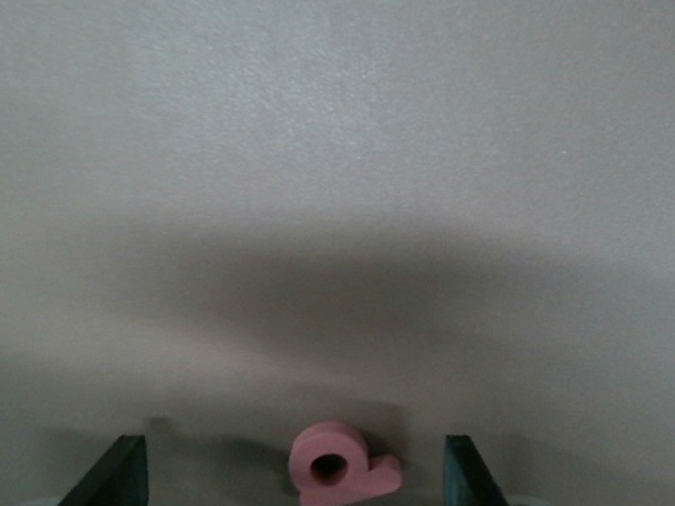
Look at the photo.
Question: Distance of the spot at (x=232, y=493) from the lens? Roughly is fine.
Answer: 164mm

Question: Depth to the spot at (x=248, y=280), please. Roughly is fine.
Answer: 154mm

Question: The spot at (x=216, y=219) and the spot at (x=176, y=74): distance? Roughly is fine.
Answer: 43mm

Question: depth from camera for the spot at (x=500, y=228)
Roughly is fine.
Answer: 151mm

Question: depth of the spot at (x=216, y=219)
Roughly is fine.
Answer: 151mm

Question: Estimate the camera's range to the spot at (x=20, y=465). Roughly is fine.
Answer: 164mm

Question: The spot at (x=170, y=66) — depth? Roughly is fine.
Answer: 146mm

